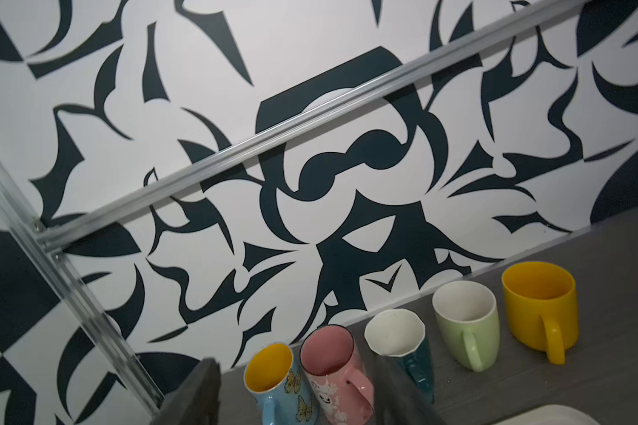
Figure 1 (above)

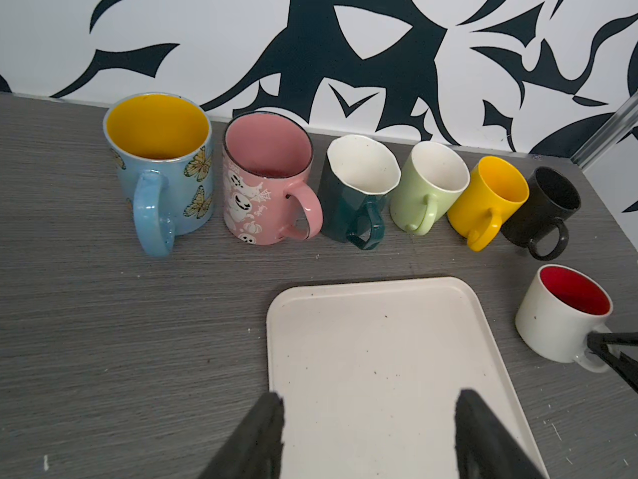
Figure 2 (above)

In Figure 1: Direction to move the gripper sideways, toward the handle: right.
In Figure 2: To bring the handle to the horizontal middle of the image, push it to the right.
